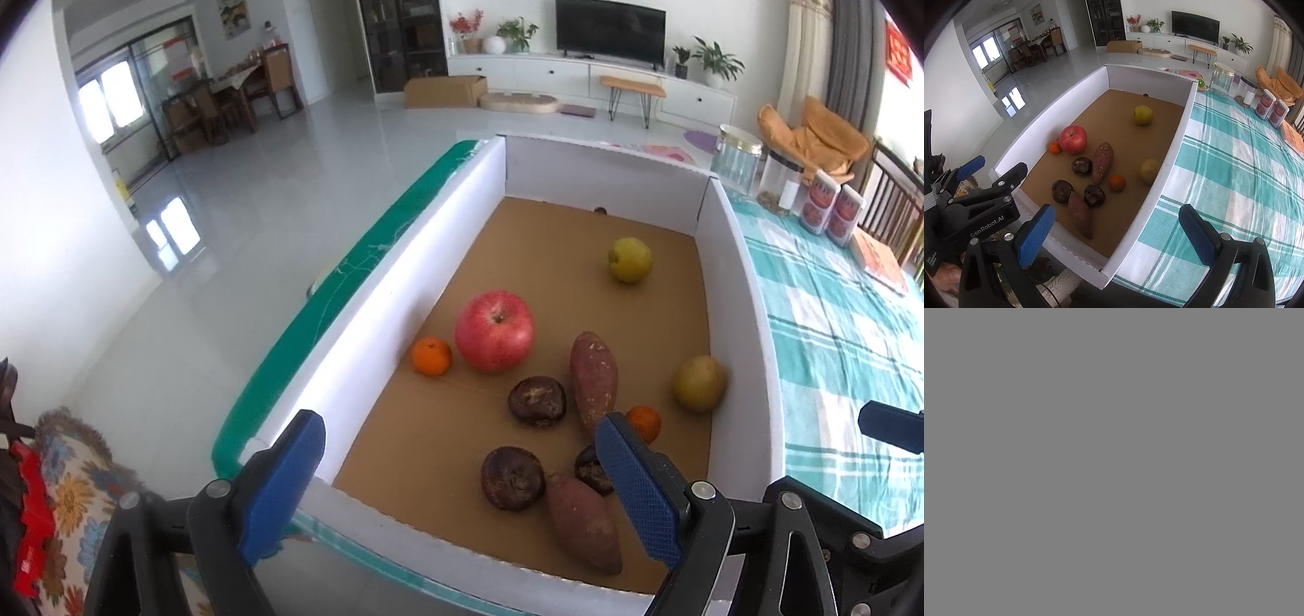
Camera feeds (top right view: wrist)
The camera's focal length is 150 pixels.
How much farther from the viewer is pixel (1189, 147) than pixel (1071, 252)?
18cm
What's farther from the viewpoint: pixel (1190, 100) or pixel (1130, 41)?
Pixel (1130, 41)
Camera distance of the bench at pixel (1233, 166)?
28cm
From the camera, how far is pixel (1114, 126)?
38cm
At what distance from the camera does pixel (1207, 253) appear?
6cm
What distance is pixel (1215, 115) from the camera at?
37cm
